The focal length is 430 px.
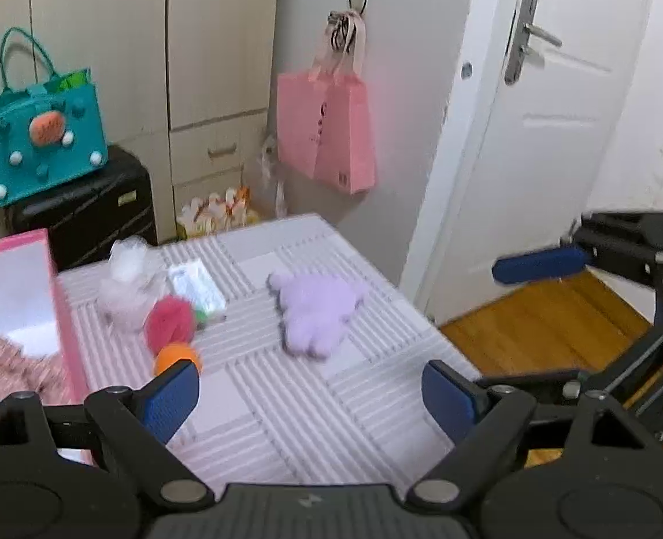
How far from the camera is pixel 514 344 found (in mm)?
1369

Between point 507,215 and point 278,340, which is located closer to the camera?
point 278,340

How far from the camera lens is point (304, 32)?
3.551ft

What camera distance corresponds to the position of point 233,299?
453 millimetres

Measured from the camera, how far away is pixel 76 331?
377mm

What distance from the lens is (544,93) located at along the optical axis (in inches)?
37.40

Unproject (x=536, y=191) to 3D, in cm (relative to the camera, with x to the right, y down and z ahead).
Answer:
(63.9, -24.0, 121.8)

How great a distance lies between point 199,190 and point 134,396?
51.52 inches

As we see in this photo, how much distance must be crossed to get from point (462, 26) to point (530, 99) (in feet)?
1.101

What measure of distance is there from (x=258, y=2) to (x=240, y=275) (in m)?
0.965

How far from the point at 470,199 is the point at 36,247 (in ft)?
3.160

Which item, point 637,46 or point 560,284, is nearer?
point 637,46

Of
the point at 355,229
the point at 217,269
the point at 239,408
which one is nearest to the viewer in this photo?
the point at 239,408

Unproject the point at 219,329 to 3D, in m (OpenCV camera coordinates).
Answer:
(-0.111, 0.060, 0.417)

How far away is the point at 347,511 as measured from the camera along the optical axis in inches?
2.11

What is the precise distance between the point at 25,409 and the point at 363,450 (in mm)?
303

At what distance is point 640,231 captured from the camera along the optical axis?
0.186 m

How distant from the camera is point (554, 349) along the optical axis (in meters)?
1.375

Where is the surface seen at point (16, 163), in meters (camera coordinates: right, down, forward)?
(-0.639, -0.216, 0.689)

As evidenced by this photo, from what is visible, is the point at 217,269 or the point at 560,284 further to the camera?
the point at 560,284

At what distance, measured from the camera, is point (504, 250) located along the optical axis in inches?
52.17

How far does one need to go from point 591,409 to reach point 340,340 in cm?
34.0

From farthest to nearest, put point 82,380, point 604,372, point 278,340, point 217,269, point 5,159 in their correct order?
point 5,159
point 217,269
point 278,340
point 82,380
point 604,372
